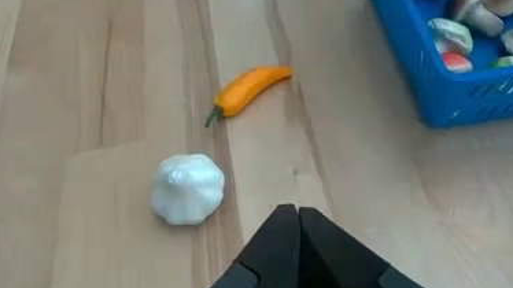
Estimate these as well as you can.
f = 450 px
Viewing this photo on a small screen that starts at the top and scrolls down, which of the orange pepper at (246,89) or the garlic bulb comes into view last?
[A] the orange pepper
[B] the garlic bulb
=> [B]
Ranked by vertical place in the image, with rank 1 nearest the top edge, which of the orange pepper at (246,89) or the garlic bulb has the higher-numbered rank?
[A] the garlic bulb
[B] the orange pepper
=> [A]
Without any mirroring error, which side of the gripper does the garlic bulb show up on in the camera image, right or left?
[A] right
[B] left
=> [B]
